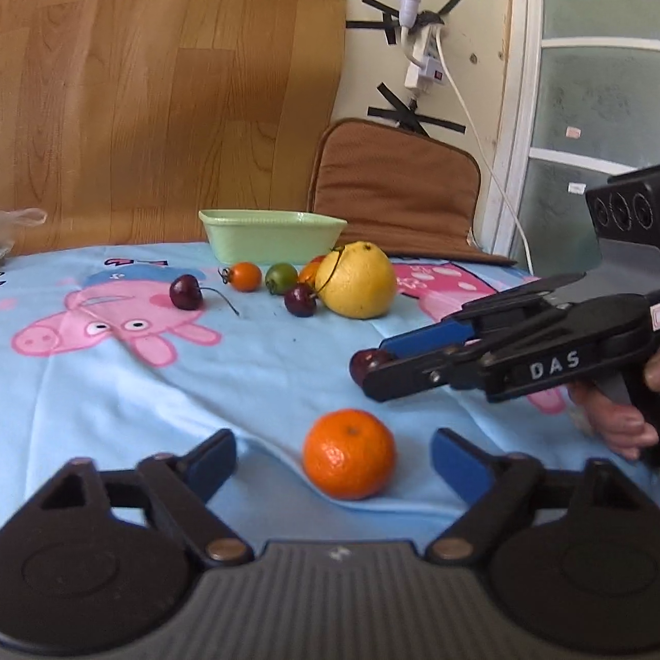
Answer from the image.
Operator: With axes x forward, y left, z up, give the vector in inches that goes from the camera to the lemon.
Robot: (11.5, -0.6, 1.8)
